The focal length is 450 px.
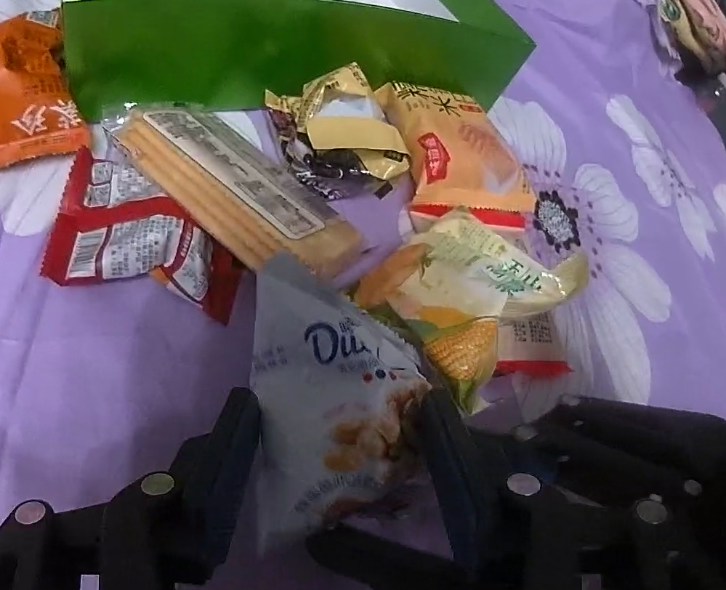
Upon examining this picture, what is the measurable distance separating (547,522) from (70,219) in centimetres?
17.8

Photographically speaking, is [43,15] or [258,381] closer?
[258,381]

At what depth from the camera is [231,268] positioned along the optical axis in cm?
16.4

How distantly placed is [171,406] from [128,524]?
3.02 inches

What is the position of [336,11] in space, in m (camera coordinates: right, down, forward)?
(-0.011, -0.132, 0.179)

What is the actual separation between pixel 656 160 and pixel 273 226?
484 mm

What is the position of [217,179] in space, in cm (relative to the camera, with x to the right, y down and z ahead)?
(-5.1, -4.1, 14.9)

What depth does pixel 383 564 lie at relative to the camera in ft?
0.309

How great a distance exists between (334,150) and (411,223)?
0.061 meters

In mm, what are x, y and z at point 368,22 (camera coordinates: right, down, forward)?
(4, -134, 192)

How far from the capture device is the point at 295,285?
0.122 m

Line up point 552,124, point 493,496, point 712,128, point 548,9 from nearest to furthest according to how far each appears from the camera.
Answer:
point 493,496
point 552,124
point 548,9
point 712,128

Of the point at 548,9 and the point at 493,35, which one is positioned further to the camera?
the point at 548,9

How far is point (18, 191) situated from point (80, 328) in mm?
76

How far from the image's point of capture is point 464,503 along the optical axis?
79 millimetres

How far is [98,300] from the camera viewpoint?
143 mm

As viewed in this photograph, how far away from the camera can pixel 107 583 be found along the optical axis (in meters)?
0.050

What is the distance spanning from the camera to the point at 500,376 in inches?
7.55

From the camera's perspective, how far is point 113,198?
155 mm

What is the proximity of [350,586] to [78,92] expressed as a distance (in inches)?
9.14

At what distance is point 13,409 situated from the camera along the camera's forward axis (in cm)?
11.2

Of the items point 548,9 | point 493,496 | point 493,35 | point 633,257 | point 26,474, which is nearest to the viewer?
point 493,496

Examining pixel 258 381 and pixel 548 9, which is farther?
pixel 548 9
